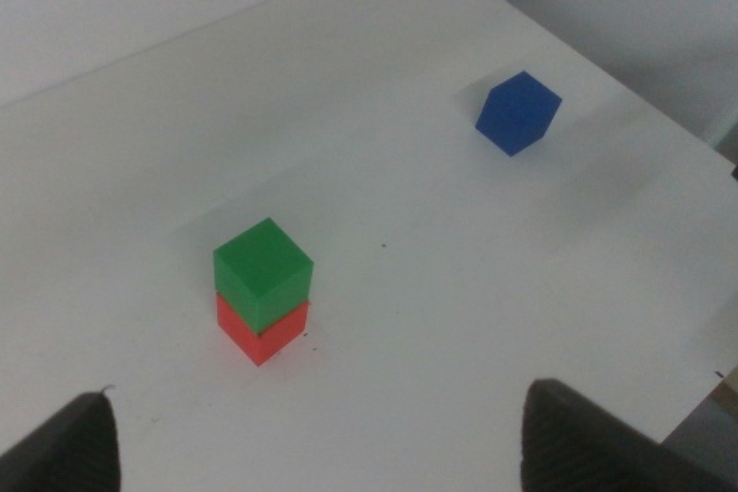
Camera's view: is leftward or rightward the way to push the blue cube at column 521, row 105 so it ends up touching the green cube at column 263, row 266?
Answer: leftward
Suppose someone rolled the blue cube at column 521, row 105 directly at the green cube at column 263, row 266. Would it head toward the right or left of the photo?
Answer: left
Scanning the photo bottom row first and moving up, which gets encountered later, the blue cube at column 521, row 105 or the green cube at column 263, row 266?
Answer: the blue cube
